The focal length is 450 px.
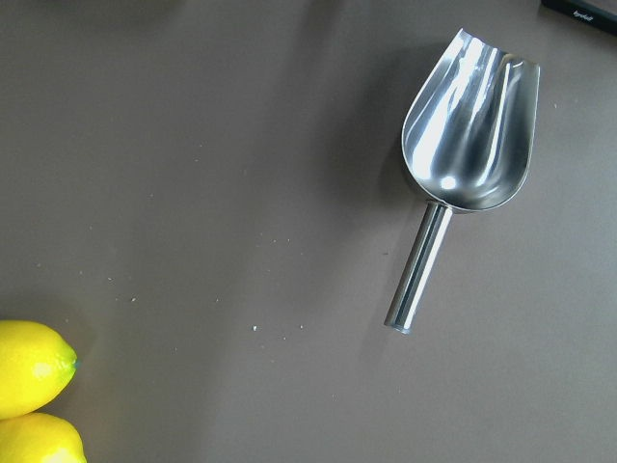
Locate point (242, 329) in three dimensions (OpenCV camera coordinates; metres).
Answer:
(-0.054, 0.080, 0.358)

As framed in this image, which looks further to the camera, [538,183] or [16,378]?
[538,183]

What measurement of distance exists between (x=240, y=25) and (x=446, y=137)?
0.185 metres

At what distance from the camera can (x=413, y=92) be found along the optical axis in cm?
36.3

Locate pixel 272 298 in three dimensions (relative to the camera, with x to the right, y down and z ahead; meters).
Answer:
(-0.030, 0.055, 0.359)

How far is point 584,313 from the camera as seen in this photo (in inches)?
14.61

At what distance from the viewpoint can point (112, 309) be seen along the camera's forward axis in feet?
1.157

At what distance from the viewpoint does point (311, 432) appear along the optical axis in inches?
14.22

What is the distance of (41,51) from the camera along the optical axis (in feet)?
1.140

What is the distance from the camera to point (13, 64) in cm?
34.6

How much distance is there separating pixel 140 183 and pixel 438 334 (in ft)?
0.882

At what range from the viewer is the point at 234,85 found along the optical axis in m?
0.355

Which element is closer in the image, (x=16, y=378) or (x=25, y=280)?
(x=16, y=378)

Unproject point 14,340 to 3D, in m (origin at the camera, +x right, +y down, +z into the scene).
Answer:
(-0.200, 0.075, 0.301)

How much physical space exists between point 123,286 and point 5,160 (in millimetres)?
135

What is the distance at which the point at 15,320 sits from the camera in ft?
1.061

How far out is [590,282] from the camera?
1.217 feet

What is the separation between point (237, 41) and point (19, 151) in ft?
0.627

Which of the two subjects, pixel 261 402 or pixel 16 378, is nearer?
pixel 16 378

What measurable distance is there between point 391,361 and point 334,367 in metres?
0.048

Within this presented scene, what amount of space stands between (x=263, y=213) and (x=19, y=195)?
0.626ft
